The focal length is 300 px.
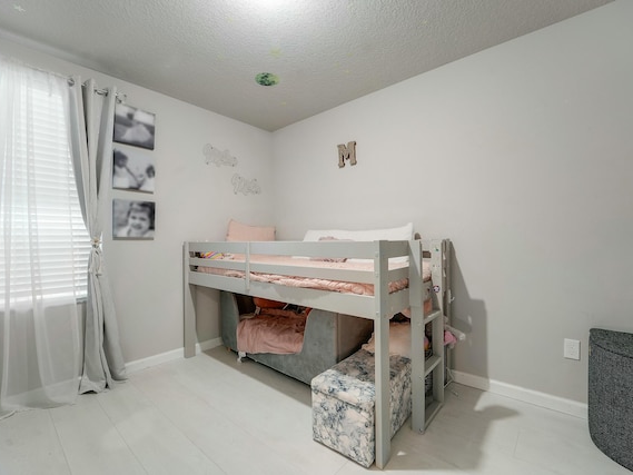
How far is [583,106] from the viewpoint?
67.1 inches

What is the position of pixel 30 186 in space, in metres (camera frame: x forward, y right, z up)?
(1.71, -1.73, 0.31)

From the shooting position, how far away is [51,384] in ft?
5.73

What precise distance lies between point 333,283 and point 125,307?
1.69 m

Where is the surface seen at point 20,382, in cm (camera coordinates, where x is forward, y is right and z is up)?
(168, -175, -86)

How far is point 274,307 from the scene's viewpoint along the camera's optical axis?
258 cm

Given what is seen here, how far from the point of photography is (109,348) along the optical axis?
1987mm

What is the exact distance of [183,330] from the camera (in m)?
2.53

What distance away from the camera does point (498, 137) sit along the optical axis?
195 centimetres

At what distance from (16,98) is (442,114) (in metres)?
2.72

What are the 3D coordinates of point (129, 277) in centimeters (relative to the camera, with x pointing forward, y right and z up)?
(220, -143, -31)

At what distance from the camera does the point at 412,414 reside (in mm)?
1643

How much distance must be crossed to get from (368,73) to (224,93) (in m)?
1.17

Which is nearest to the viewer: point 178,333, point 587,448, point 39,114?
point 587,448

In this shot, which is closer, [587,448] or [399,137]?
[587,448]

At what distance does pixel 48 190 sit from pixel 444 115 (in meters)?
2.69

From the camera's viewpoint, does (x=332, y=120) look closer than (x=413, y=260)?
No

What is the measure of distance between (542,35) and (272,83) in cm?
175

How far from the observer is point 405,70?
7.16ft

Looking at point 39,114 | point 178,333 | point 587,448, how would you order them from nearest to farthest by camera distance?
point 587,448 < point 39,114 < point 178,333

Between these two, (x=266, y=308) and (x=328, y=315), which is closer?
(x=328, y=315)

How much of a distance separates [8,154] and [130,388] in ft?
5.35

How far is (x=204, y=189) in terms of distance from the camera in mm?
2680
